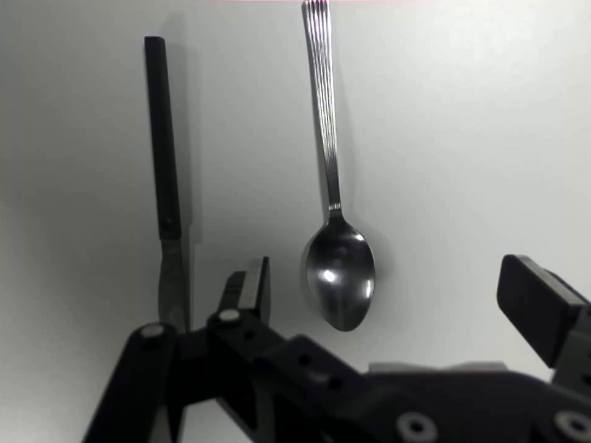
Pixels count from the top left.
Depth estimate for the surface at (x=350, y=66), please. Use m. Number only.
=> 0.243
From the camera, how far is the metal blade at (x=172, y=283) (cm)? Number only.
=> 28.1
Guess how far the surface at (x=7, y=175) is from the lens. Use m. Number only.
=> 0.273
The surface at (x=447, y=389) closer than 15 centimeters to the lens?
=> Yes.
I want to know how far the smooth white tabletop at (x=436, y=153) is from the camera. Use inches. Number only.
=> 9.9
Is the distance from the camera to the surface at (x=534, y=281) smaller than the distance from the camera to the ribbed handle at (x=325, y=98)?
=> Yes.
